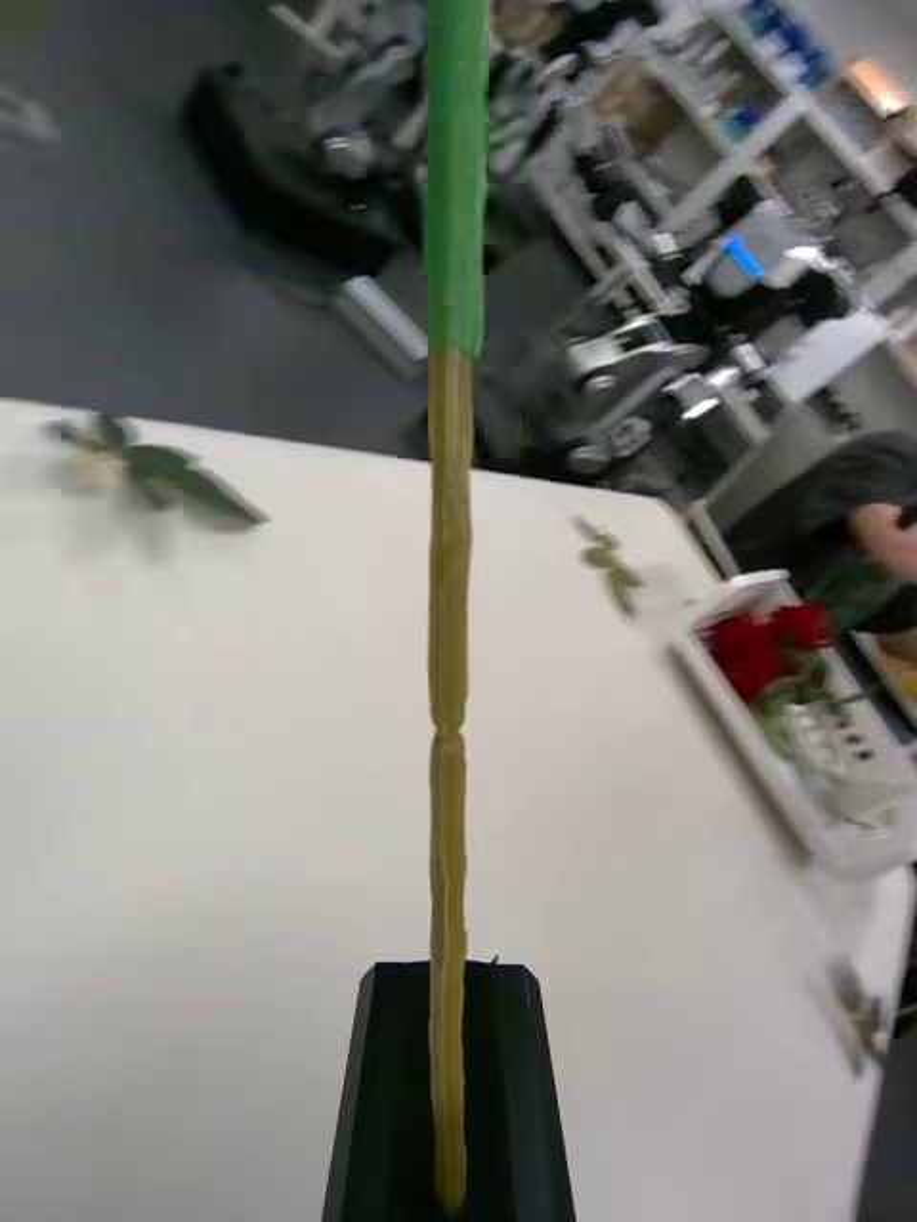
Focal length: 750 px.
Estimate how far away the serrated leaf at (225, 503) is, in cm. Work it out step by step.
True size ~ 6.2 cm
Endpoints: (180, 475), (257, 524)
Size in the image = sqrt((257 - 180)**2 + (524 - 475)**2) = 91 px
Depth = focal length * true size / size in the image = 750 * 6.2 / 91 = 51.1 cm
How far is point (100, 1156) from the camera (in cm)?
27.2
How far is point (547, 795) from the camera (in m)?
0.588
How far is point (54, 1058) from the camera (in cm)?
27.8
